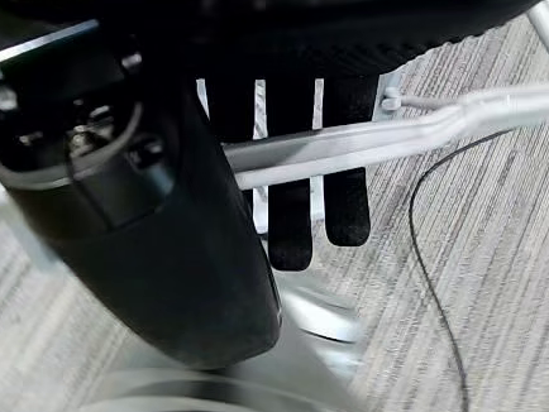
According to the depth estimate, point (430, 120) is 10.7 cm from the camera.
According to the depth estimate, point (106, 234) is 6.2 cm from the camera.
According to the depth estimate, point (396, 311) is 61.7 cm from the camera.
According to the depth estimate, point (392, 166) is 67.4 cm from the camera.
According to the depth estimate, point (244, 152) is 9.6 cm from the camera.
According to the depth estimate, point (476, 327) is 60.9 cm from the camera.
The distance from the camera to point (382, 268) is 63.4 cm.
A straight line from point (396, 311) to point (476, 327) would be 12.3 cm long.
